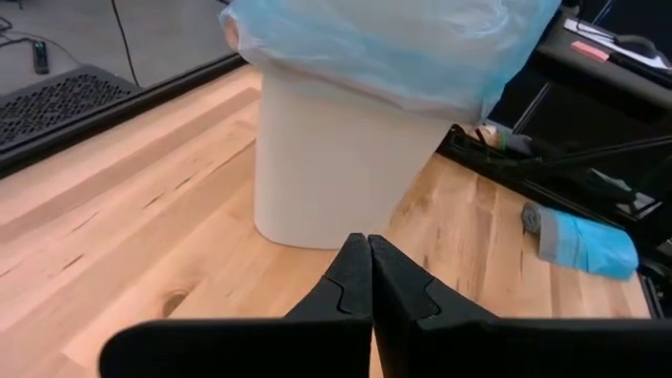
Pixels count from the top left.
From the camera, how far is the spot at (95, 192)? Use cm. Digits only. 35.3
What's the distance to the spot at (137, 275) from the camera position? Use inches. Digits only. 12.0
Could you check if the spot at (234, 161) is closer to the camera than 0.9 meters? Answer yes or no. Yes.
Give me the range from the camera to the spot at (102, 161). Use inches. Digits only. 15.1
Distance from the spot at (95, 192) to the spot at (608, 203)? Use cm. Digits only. 74.2
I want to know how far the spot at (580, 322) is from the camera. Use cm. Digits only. 3.5
